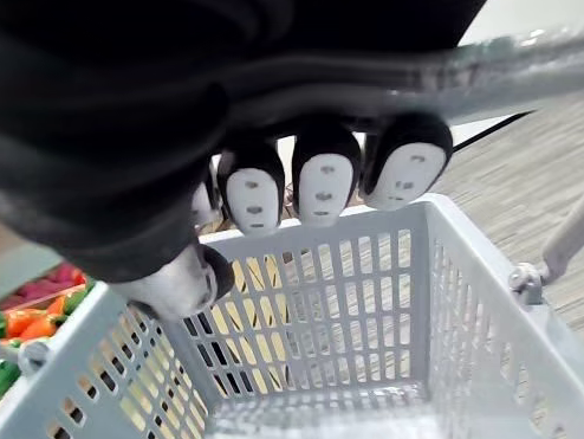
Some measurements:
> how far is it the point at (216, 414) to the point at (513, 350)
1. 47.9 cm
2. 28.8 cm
2
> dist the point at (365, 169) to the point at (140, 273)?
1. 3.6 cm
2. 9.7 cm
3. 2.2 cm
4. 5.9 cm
4
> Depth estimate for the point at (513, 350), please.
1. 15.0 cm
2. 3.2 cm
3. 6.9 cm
1
